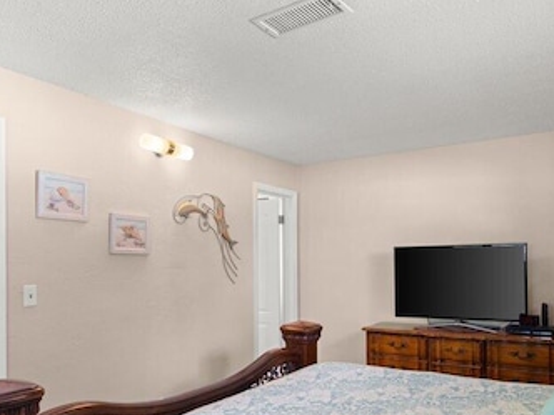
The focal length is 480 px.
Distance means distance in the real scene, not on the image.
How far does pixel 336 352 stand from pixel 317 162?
196 cm

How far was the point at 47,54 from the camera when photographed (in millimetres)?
2604

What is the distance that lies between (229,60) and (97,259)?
1.51 meters

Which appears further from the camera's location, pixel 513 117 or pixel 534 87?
pixel 513 117

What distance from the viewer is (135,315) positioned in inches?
131

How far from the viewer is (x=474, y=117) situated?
351cm

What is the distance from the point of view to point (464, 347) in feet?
11.6

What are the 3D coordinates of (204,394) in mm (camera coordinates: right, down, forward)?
(-307, 802, 1979)

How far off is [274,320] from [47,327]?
2575 millimetres

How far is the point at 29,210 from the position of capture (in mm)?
2820

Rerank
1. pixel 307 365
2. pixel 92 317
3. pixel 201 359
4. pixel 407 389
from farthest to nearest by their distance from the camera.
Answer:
pixel 201 359, pixel 92 317, pixel 307 365, pixel 407 389

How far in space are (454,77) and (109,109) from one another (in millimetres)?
2203

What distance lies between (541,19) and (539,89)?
93 centimetres

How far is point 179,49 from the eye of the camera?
251 cm

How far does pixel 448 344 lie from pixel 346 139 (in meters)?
1.89

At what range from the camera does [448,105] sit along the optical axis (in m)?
3.27

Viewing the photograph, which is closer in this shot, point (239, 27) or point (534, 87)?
point (239, 27)

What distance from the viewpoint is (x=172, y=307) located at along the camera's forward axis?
3.61 m

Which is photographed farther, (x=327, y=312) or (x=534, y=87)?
(x=327, y=312)

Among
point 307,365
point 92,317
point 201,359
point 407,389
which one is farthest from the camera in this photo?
point 201,359

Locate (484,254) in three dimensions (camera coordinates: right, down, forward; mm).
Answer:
(1711, 390, 3801)

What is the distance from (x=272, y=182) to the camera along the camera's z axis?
188 inches

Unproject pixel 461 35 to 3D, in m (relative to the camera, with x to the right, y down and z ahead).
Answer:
(0.87, -0.80, 2.30)
